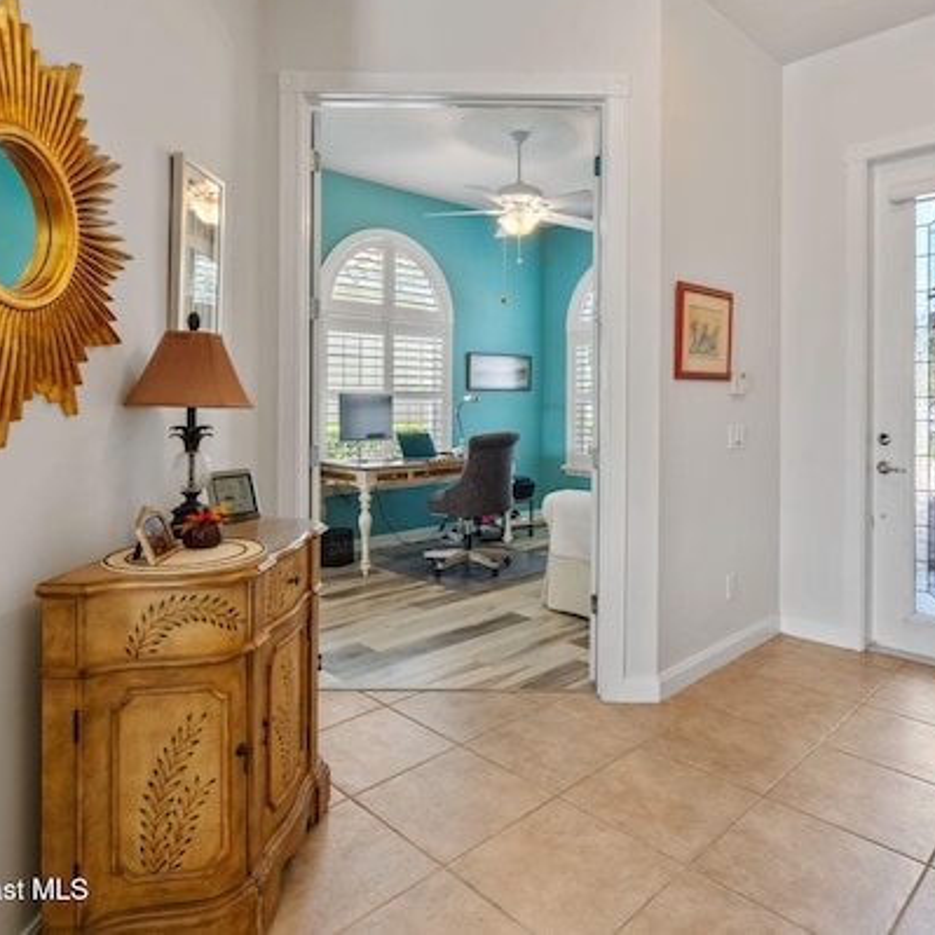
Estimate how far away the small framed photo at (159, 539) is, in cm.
168.1
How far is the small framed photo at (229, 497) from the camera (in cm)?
221.1
